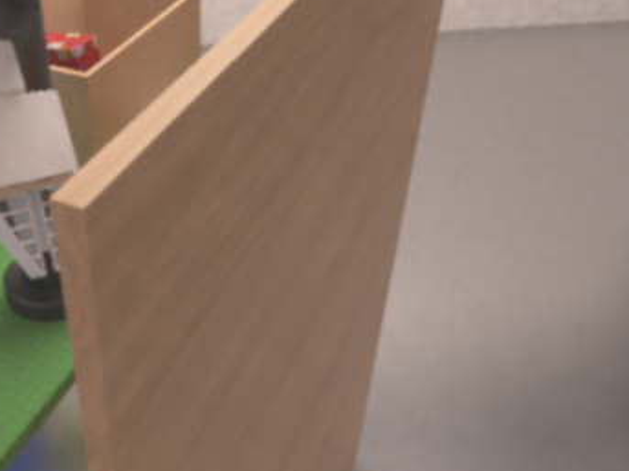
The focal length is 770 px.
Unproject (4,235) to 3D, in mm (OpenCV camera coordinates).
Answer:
(-207, 1, 491)

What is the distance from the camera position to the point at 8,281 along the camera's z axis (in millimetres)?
984

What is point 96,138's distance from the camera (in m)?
1.14

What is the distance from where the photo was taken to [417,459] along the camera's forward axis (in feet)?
6.71

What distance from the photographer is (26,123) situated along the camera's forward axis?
50.3 centimetres

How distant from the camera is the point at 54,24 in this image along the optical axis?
1.37 metres

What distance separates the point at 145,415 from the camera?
1.673ft

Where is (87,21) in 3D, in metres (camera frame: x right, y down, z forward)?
(-0.444, -0.427, 1.462)

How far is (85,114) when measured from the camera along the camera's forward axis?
1.11 m

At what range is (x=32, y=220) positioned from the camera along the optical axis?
1.654ft

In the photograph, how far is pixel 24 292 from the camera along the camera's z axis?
3.185 ft
